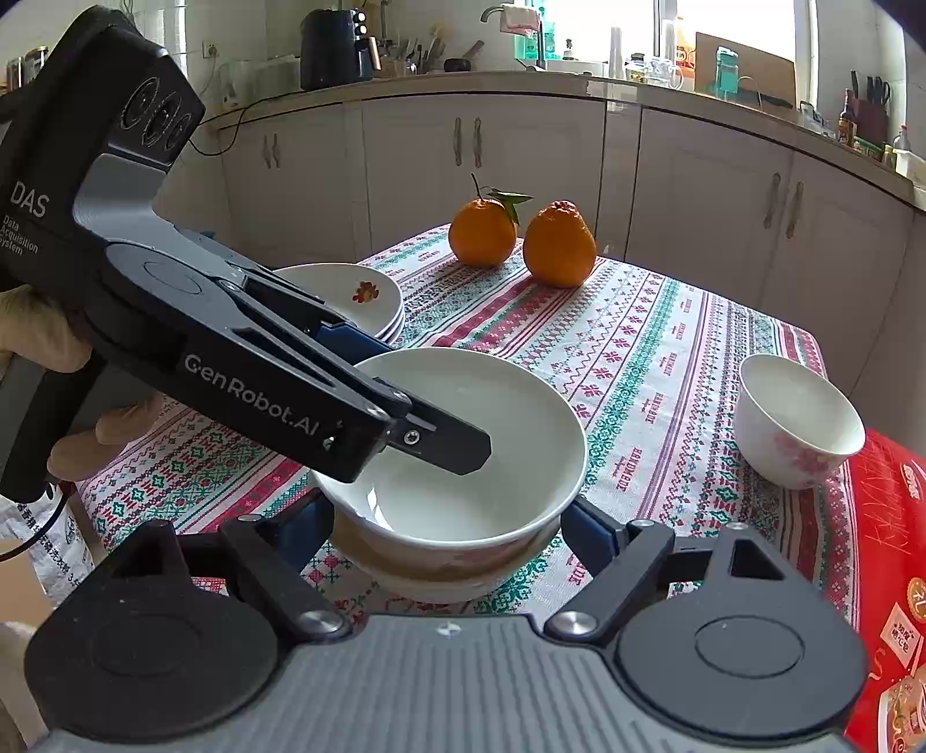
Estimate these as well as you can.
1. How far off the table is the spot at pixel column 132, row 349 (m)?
It's 0.153 m up.
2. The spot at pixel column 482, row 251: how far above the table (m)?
Its height is 0.024 m.
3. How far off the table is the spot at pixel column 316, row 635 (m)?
It's 0.131 m up.
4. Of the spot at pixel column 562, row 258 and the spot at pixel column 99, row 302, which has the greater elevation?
It's the spot at pixel column 99, row 302.
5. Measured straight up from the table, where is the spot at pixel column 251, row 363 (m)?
It's 0.146 m up.
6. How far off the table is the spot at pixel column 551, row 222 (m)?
Its height is 0.074 m.
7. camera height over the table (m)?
The camera is at 0.192 m.
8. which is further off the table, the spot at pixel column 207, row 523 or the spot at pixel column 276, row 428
The spot at pixel column 276, row 428 is higher.
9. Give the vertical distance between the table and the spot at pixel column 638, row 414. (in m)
Its height is 0.000 m.
